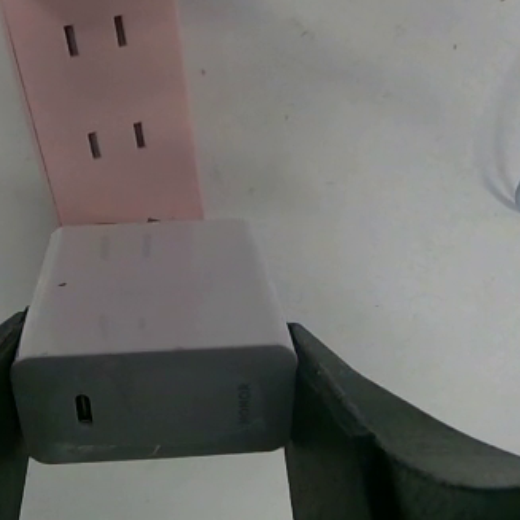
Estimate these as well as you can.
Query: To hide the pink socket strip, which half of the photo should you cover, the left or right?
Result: Left
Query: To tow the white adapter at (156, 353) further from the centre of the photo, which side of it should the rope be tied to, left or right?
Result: Left
